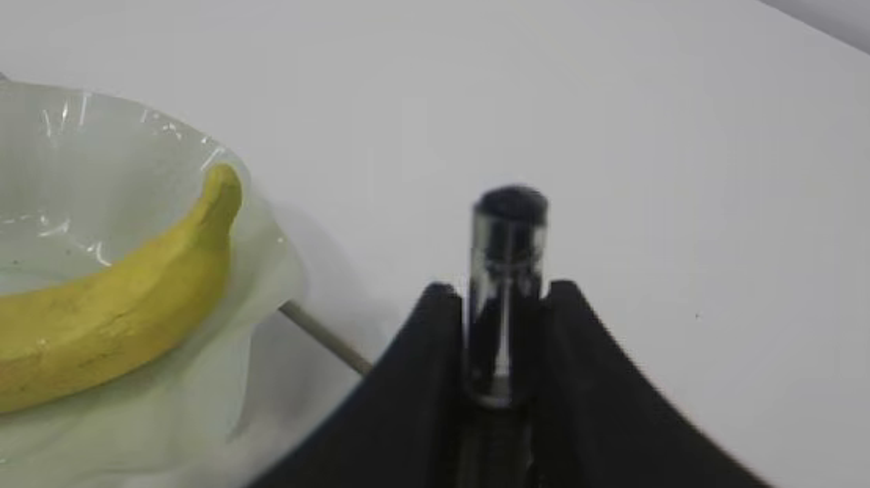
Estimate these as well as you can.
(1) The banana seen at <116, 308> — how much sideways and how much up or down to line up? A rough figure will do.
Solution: 5 in to the left, 4 in down
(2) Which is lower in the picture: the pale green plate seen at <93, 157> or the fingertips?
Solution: the fingertips
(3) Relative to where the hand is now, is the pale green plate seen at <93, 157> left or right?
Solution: left
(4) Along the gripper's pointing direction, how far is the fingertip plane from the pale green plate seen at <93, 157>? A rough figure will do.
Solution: 9 in
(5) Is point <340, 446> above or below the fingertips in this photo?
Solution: below
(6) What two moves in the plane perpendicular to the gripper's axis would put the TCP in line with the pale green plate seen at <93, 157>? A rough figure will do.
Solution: 7 in to the left, 3 in down
